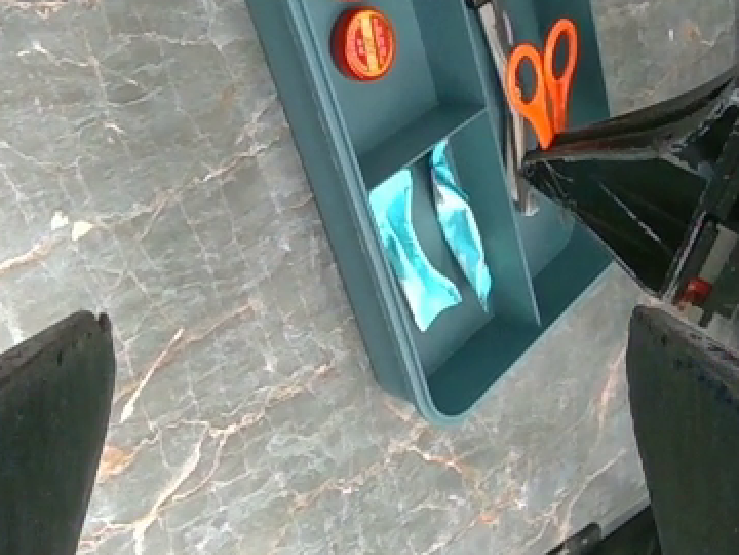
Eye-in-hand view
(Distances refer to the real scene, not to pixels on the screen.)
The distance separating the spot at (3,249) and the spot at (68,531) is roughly 135mm.
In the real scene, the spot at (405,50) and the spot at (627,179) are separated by 96mm, point to point.
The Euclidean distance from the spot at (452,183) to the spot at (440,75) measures 44mm.
